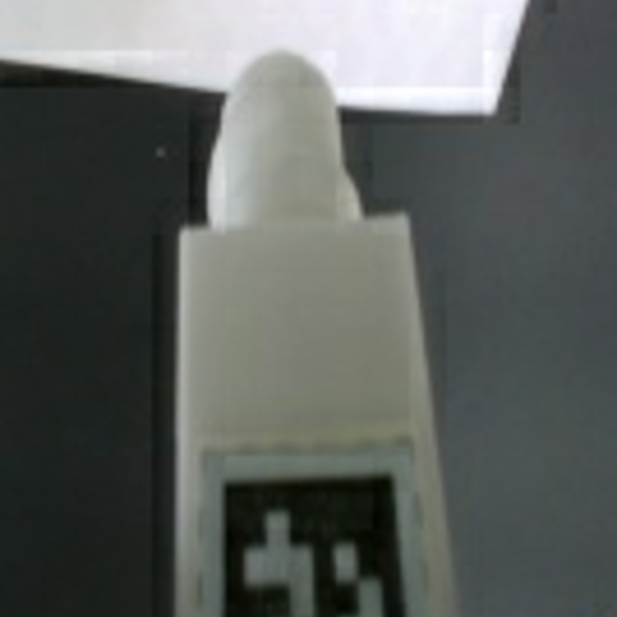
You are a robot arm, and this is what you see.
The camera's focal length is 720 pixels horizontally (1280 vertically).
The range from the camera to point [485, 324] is 10 inches.
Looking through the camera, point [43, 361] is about 9 inches away.
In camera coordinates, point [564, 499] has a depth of 12 inches.
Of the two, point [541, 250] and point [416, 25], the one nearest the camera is point [416, 25].
